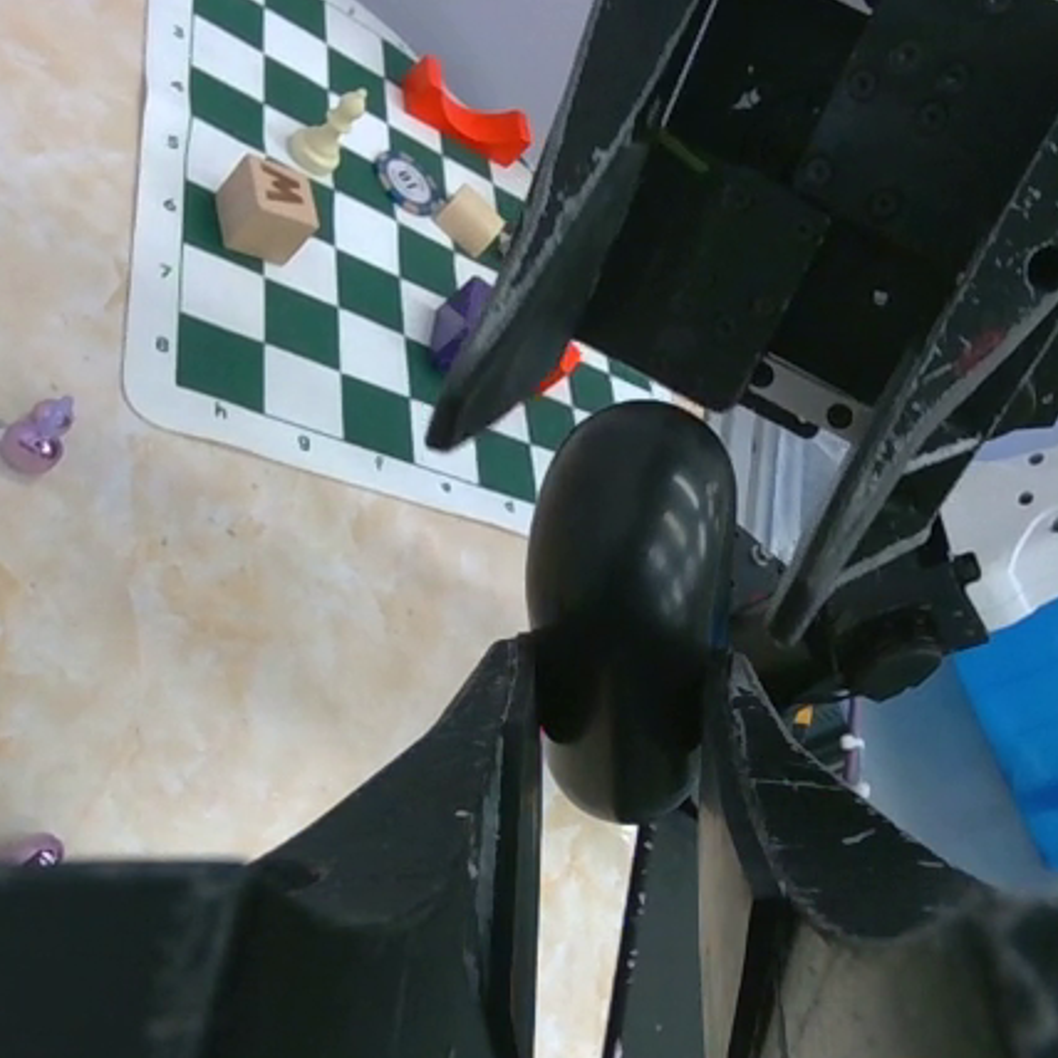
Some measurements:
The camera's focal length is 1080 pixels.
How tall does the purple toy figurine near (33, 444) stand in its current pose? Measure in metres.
0.02 m
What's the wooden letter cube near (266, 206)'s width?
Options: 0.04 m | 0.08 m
0.04 m
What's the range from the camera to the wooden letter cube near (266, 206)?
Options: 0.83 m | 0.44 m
0.44 m
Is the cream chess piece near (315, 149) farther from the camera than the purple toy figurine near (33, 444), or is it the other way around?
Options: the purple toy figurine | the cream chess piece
the cream chess piece
